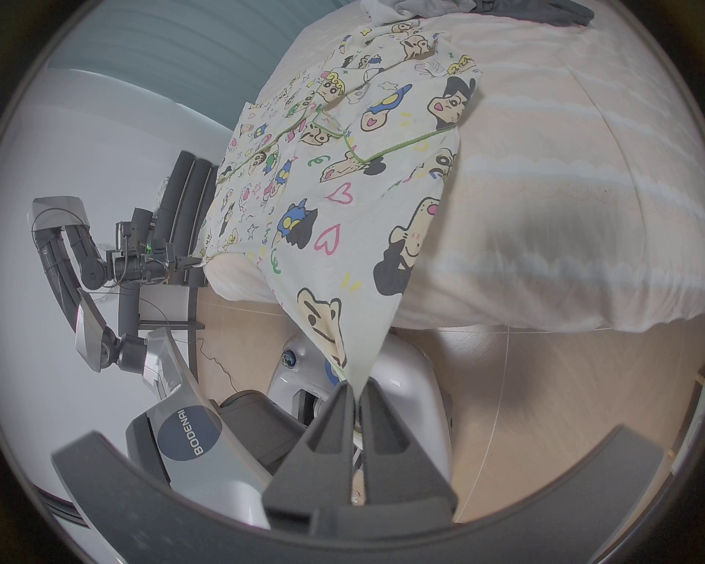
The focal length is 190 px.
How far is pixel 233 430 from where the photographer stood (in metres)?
0.176

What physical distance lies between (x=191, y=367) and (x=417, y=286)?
2.245 meters

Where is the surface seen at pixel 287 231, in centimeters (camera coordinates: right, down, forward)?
(-5.4, -4.2, 15.2)

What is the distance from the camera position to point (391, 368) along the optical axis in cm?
34.3

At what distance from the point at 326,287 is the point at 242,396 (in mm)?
275

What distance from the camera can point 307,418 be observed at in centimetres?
45.7

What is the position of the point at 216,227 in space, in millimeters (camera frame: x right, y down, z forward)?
(-282, -115, 337)

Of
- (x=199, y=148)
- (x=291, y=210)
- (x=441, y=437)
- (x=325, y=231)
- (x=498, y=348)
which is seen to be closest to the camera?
(x=325, y=231)

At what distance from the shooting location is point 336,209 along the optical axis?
13.3 cm

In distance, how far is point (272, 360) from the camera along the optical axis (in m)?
0.889

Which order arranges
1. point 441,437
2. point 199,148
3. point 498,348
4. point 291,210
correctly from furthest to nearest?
1. point 199,148
2. point 498,348
3. point 441,437
4. point 291,210

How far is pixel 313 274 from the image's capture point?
4.71 inches

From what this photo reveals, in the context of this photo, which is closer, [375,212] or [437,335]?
[375,212]

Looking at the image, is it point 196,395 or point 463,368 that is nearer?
point 196,395

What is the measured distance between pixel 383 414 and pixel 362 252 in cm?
7.8

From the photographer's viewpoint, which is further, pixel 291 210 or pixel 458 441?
pixel 458 441

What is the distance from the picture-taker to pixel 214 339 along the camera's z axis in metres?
1.284

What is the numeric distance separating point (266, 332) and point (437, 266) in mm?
981

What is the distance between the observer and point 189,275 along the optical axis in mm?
1308

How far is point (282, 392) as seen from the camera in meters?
0.445

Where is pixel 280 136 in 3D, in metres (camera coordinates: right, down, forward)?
(-0.113, -0.232, 0.245)

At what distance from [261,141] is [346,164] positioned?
292 mm

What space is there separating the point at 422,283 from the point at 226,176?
48.0 cm
